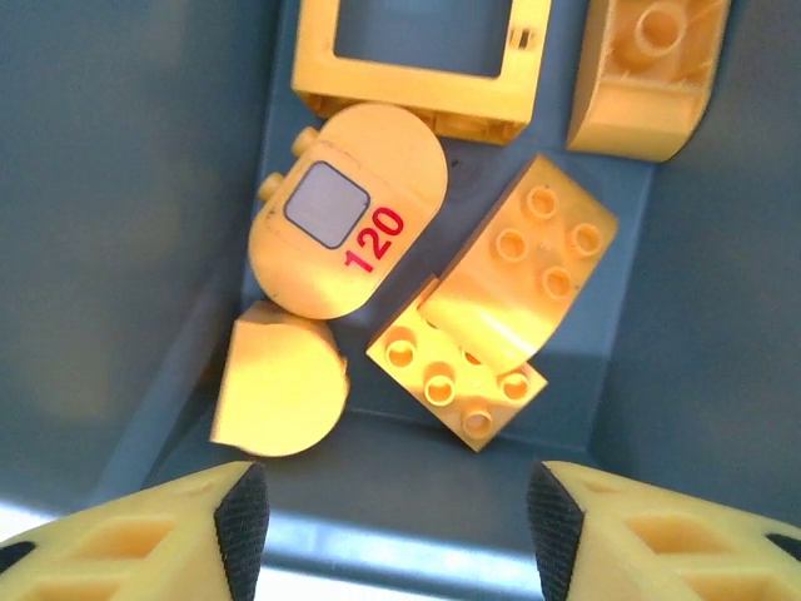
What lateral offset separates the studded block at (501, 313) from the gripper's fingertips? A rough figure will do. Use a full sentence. Laterally, the studded block at (501, 313) lies away from the gripper tips by 0.03 m right.
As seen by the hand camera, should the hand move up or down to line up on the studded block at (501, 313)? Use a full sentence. From the wrist cam's viewpoint, getting the tool on the studded block at (501, 313) means going up.
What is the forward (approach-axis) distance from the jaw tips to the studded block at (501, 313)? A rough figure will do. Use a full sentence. The gripper's remaining advance to be level with the studded block at (501, 313) is 0.05 m.
